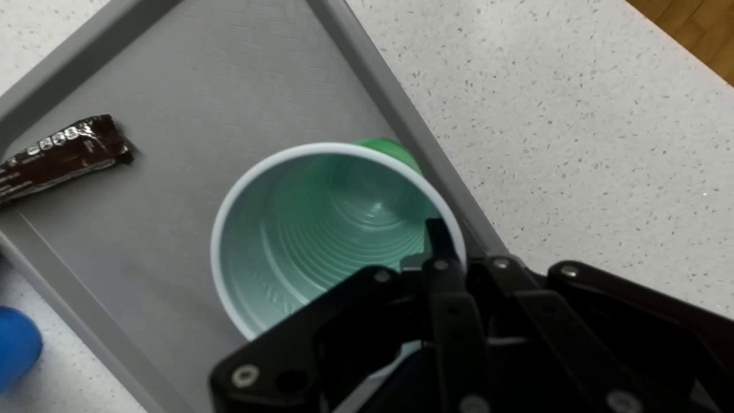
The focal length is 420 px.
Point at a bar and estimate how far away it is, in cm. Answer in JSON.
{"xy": [62, 152], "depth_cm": 27.5}
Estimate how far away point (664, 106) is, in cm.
27.8
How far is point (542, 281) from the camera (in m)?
0.125
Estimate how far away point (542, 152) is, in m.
0.290
